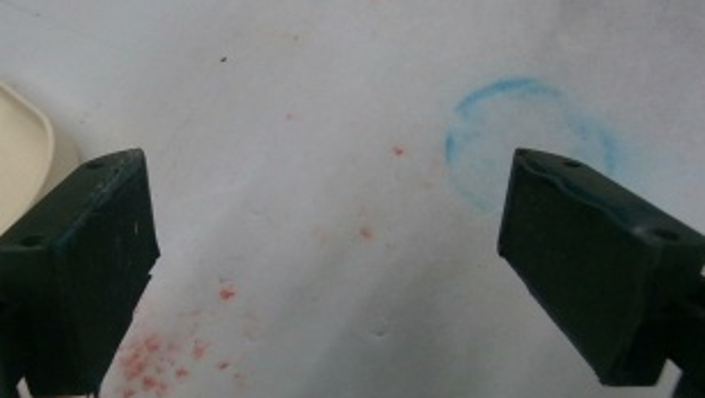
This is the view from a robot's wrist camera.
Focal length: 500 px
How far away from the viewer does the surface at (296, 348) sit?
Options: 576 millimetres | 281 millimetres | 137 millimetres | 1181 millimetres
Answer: 137 millimetres
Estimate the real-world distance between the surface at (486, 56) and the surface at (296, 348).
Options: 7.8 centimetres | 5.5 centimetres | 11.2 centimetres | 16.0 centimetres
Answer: 11.2 centimetres
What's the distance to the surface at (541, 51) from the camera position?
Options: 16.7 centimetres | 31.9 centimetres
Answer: 16.7 centimetres
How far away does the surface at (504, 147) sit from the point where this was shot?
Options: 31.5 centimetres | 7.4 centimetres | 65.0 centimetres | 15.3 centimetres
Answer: 15.3 centimetres
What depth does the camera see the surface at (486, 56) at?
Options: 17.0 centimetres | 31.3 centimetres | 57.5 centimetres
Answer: 17.0 centimetres
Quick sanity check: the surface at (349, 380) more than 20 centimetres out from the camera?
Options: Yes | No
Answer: No
